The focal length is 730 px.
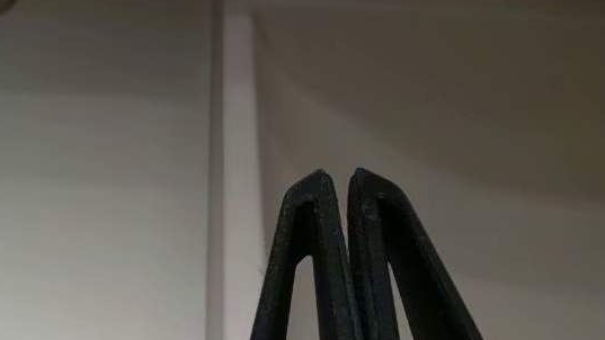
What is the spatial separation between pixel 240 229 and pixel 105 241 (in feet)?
0.340

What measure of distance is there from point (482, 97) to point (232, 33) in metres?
0.168

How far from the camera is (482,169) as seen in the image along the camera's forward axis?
483mm

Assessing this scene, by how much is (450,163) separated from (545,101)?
0.070 metres

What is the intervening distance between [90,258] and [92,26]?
212mm

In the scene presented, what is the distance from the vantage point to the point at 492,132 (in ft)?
1.564

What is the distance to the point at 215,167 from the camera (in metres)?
0.337

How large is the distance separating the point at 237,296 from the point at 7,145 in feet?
0.689

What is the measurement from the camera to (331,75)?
0.449 meters

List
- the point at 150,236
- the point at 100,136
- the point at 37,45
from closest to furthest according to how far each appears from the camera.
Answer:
the point at 150,236, the point at 100,136, the point at 37,45

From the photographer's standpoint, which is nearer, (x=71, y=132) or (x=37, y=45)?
(x=71, y=132)

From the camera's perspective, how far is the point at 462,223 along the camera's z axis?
0.466 m

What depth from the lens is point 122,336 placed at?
1.017 feet

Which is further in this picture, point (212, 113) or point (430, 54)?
point (430, 54)

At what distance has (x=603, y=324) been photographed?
0.429m

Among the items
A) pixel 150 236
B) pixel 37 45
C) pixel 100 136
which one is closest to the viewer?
pixel 150 236

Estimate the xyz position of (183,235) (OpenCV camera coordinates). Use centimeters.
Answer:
(-6.0, 3.3, 35.8)

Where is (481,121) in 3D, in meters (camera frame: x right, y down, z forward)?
(0.112, -0.030, 0.473)

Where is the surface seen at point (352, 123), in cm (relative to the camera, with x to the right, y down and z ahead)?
(3.0, -2.8, 46.1)

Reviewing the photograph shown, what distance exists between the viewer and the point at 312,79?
447mm

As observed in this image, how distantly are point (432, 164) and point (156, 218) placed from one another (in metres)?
0.195

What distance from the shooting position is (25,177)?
14.93 inches
